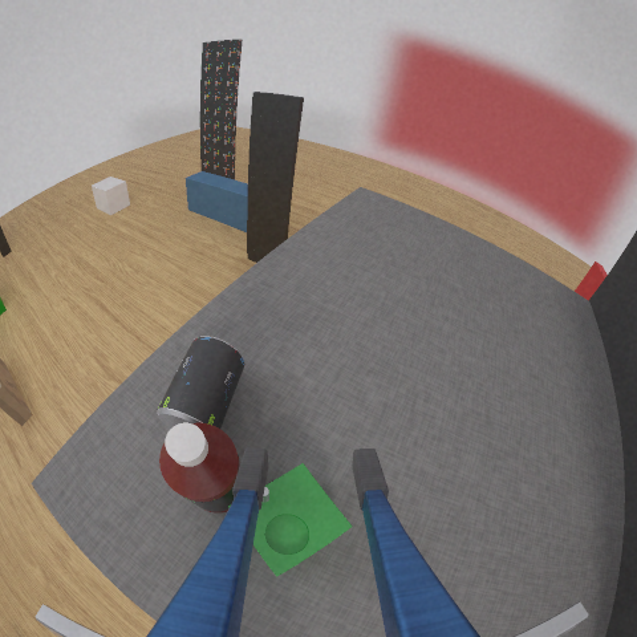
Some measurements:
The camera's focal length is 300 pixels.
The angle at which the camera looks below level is 46 deg.
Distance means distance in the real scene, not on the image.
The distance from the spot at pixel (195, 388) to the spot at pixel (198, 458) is 12.4 cm.
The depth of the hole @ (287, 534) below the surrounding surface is 0.8 cm.
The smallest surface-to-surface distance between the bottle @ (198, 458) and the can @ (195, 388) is 1.0 cm.
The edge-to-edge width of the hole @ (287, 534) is 3.7 cm.
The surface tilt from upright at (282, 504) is 90 deg.
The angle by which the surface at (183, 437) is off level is 0 deg.
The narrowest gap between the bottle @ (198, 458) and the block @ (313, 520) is 0.8 cm.
